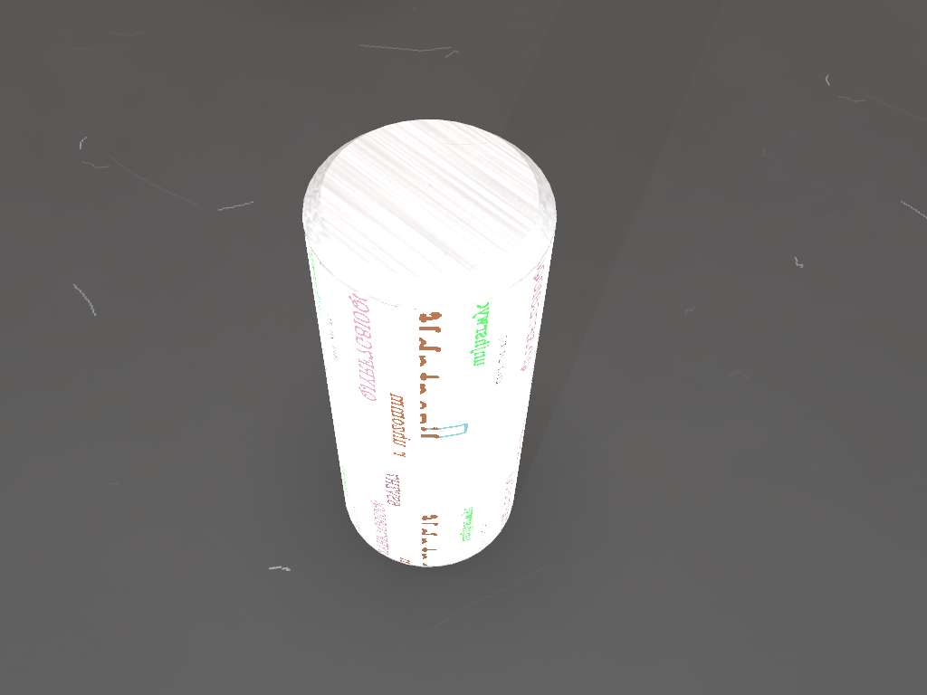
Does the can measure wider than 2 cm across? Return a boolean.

True

